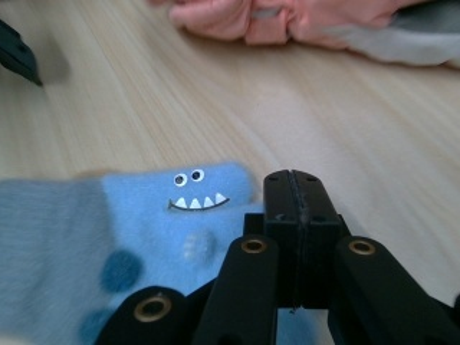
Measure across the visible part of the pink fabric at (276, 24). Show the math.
Real span ≈ 9.8 cm
Edges: (174, 24), (387, 24)
Span in pixels = 387 - 174 = 213 px
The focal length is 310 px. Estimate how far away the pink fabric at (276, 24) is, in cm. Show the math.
Distance = focal length · real span / span in pixels = 310 · 9.8 / 213 = 14.3 cm
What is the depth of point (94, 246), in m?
0.112
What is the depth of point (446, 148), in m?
0.133
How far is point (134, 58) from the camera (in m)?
0.175
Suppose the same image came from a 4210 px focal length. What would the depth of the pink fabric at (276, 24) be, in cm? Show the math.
Distance = focal length · real span / span in pixels = 4210 · 9.8 / 213 = 193.7 cm
